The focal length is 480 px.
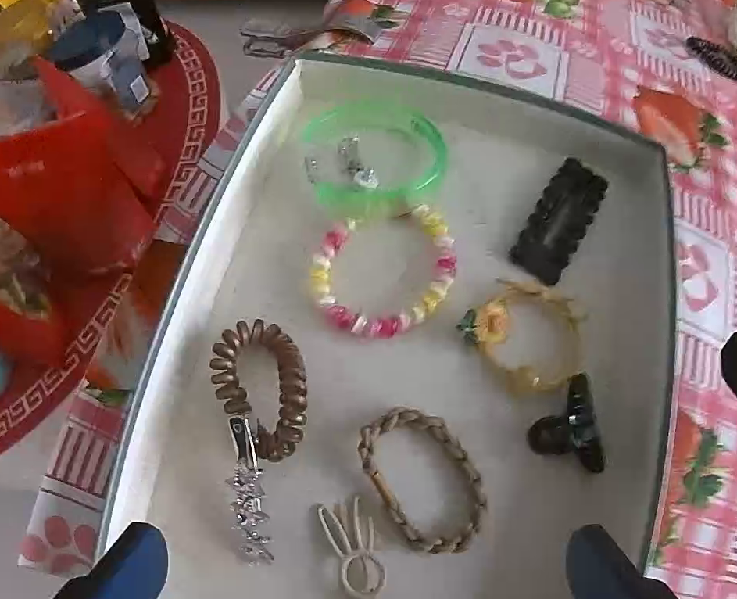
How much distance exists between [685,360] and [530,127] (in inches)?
5.91

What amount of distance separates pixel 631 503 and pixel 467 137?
202mm

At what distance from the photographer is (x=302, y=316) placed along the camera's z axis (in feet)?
0.707

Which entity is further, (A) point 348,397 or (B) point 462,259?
(B) point 462,259

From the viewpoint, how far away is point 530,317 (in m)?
0.214

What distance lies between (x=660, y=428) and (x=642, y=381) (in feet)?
0.099

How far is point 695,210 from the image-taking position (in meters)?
0.249

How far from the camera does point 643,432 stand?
17.9cm

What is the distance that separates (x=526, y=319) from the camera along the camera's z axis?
0.214 m

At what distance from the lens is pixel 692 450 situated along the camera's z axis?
194 millimetres

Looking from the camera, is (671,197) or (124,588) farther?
(671,197)

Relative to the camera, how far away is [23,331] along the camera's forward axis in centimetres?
36.0

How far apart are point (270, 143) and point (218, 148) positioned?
34 millimetres

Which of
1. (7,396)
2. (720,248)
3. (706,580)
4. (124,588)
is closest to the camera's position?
(124,588)

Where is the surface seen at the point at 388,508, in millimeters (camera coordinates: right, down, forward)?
(8, 83, 180)

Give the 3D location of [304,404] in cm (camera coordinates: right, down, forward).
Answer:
(-2.5, 4.0, 18.1)

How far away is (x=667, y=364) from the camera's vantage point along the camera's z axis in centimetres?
17.7

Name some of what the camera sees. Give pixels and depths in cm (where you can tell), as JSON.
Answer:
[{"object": "beige bunny clip", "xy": [354, 562], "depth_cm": 17.3}, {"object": "brown coil tie", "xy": [258, 390]}, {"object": "black snap clip", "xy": [559, 220], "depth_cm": 22.9}, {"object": "green bangle", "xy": [373, 156]}, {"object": "braided bracelet", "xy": [424, 480]}, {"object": "bead bracelet", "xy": [385, 277]}]
